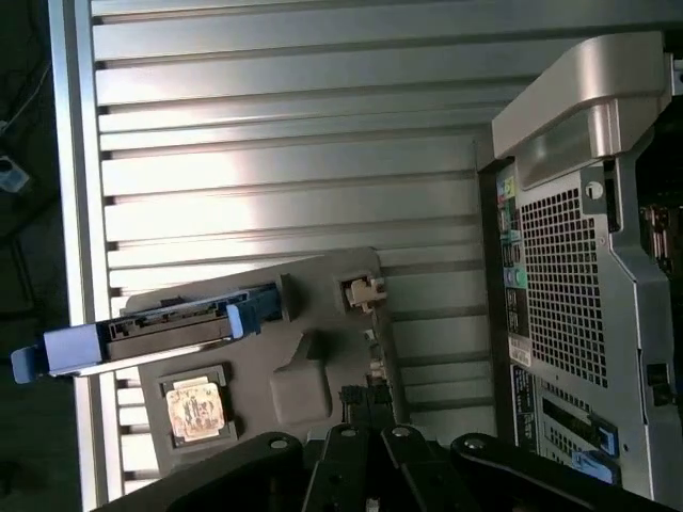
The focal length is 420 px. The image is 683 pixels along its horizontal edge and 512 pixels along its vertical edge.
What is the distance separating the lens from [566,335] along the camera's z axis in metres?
0.259

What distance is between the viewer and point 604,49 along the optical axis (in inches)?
7.85

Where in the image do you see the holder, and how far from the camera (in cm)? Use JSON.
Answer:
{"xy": [310, 374], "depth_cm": 21.8}

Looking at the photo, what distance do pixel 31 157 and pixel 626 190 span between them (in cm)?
144.3

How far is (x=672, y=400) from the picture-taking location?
0.197 m

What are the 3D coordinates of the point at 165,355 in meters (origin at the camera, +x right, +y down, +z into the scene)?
(-0.088, 0.047, 0.210)

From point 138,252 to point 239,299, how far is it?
0.186m

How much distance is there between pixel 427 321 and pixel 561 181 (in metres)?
0.162

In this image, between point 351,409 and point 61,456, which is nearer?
point 351,409

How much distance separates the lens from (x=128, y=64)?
369 mm

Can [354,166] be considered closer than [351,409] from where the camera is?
No

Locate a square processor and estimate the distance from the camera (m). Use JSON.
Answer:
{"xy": [195, 409], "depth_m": 0.339}

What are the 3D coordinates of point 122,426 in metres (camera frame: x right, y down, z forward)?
(-0.190, 0.144, 0.363)

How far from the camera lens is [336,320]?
356 mm

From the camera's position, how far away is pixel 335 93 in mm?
365

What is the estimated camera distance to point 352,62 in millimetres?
363

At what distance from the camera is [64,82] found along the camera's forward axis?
14.26 inches

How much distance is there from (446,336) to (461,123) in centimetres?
18.6

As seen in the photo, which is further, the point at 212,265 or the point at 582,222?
the point at 212,265
